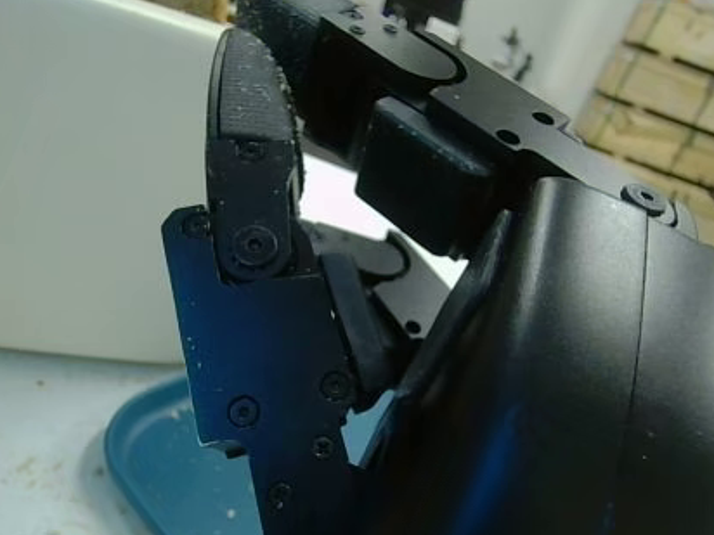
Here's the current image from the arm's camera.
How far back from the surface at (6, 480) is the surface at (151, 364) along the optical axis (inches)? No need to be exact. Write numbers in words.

Three inches.

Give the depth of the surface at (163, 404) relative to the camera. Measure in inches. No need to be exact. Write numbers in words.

Ten inches.

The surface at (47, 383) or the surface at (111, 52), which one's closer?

The surface at (111, 52).

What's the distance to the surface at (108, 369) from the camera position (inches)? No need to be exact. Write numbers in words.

Eleven inches.

